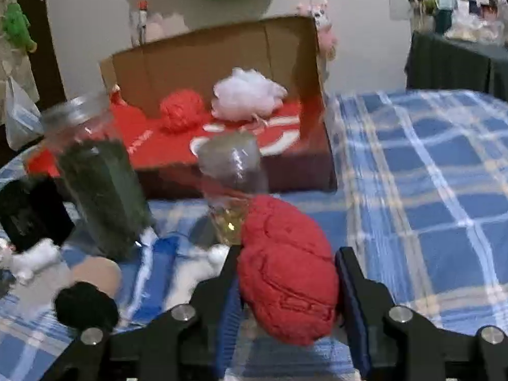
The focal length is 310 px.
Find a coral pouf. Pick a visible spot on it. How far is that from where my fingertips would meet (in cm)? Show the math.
Where the fingertips would meet: at (292, 262), depth ≈ 12.9 cm
Coral pouf: at (288, 276), depth ≈ 9.5 cm
Forward = object depth − fingertip depth = 9.5 − 12.9 = -3.4 cm
Right of the fingertips ≈ -0.2 cm
Down from the fingertips ≈ -0.5 cm
Straight-line distance = √(forward² + right² + down²) = √((-3.4)² + (-0.2)² + (-0.5)²) = 3.4 cm
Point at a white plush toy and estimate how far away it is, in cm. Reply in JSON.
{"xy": [245, 96], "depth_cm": 39.9}
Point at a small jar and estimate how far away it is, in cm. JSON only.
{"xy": [83, 138], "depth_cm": 17.1}
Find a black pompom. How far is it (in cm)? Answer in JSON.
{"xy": [83, 307], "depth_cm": 14.3}
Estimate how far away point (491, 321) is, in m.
0.13
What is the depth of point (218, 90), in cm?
41.6
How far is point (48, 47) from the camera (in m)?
1.23
